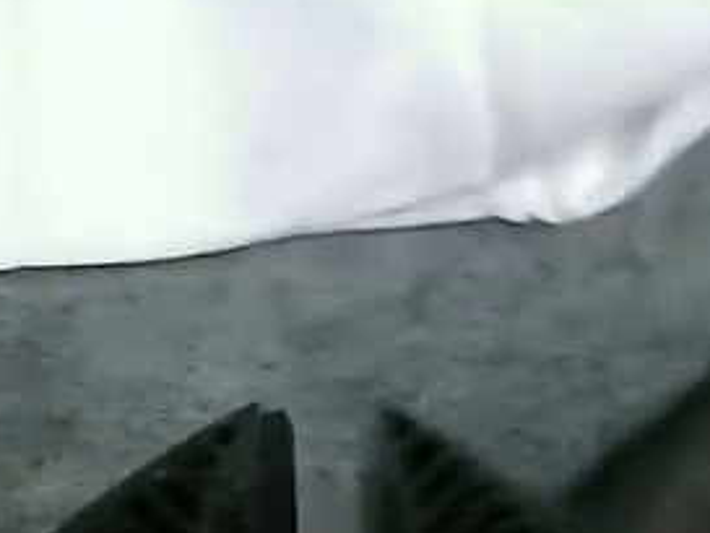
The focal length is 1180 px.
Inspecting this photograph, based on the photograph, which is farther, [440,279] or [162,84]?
[440,279]

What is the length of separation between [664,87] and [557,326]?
0.184ft

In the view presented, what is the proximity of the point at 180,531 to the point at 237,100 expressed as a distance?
0.391ft

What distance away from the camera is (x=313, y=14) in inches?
8.51

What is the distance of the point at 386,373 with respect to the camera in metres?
0.251

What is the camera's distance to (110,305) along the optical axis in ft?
0.744

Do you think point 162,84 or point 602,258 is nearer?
point 162,84

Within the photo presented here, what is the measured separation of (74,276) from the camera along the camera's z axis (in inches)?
8.76

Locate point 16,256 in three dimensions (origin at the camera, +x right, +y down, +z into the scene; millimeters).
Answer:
(-62, -2, 217)

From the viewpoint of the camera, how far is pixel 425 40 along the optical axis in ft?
0.734

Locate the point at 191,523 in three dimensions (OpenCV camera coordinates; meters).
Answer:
(-0.016, 0.025, 0.114)

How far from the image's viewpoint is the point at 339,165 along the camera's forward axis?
0.229 meters

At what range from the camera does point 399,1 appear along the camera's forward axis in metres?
0.220

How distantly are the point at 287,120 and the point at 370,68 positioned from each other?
0.019 m

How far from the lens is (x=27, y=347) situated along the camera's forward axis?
8.87 inches

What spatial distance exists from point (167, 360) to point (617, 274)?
0.099 metres

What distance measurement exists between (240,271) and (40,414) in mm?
48

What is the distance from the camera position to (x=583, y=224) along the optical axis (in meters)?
0.250

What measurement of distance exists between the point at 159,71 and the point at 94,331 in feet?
0.172

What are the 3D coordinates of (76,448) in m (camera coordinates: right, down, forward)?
(-0.056, 0.037, 0.237)
